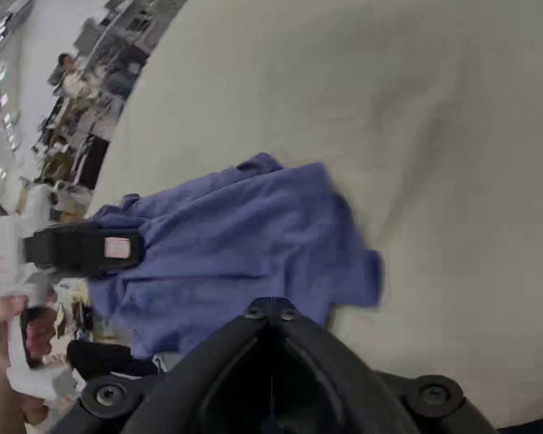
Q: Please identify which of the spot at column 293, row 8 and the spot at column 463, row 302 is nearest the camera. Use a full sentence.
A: Comparing the spot at column 293, row 8 and the spot at column 463, row 302, the smaller distance from the camera belongs to the spot at column 463, row 302.
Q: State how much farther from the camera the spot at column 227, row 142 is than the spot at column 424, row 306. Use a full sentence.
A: The distance from the camera to the spot at column 227, row 142 minus the distance to the spot at column 424, row 306 comes out to 16.3 cm.
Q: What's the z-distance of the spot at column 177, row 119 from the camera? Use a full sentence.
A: The estimated depth of the spot at column 177, row 119 from the camera is 42.3 cm.
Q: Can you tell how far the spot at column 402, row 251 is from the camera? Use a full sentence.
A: The depth of the spot at column 402, row 251 is 17.6 cm.
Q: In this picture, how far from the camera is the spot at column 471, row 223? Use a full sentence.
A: The distance from the camera to the spot at column 471, row 223 is 14.7 cm.
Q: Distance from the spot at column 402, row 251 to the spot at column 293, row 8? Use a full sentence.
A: The distance separating the spot at column 293, row 8 and the spot at column 402, row 251 is roughly 45.4 cm.
